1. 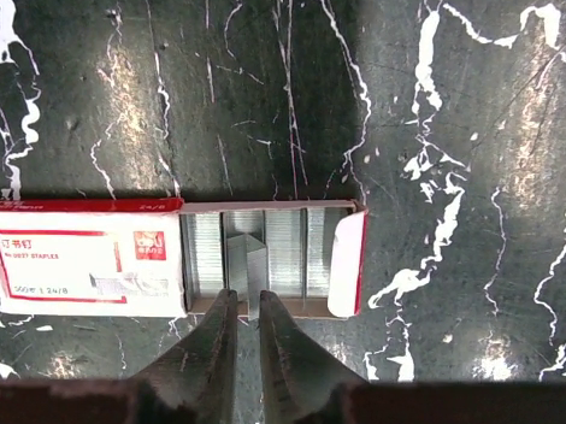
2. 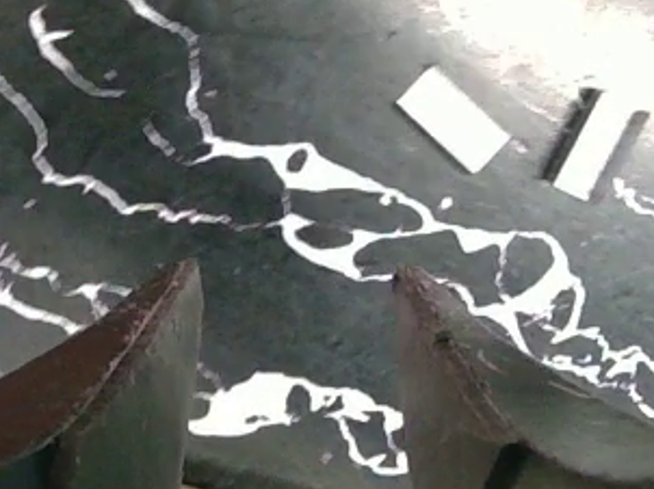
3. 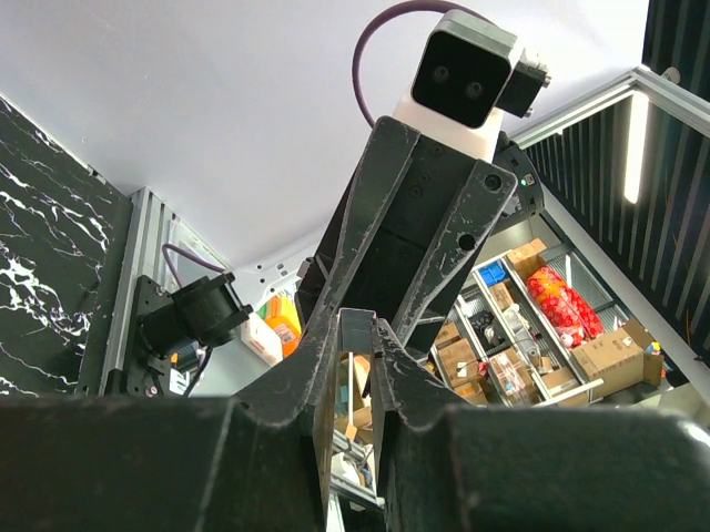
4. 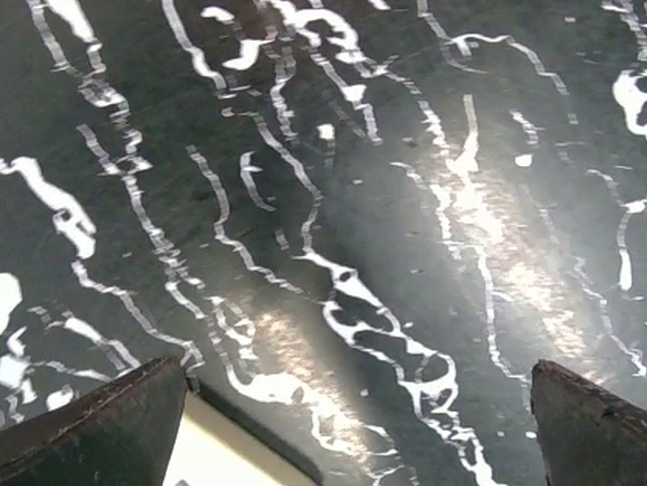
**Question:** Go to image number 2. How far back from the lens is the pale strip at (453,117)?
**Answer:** Approx. 20.2 centimeters.

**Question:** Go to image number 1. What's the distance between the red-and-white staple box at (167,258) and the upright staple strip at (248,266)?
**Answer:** Approx. 2.7 centimeters.

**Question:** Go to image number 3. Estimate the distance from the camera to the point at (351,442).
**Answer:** Approx. 104.0 centimeters.

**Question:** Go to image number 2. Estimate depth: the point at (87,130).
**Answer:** Approx. 20.0 centimeters.

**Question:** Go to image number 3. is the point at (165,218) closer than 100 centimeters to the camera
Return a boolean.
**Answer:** True

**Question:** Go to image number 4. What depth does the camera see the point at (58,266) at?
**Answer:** Approx. 28.5 centimeters.

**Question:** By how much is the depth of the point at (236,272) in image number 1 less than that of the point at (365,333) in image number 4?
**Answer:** 12.4 centimeters.

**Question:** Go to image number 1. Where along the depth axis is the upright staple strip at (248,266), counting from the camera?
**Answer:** Approx. 15.8 centimeters.

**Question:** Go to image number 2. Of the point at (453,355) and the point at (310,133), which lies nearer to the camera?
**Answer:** The point at (453,355).

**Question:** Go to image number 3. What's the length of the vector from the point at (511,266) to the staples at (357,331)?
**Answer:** Approx. 436.5 centimeters.

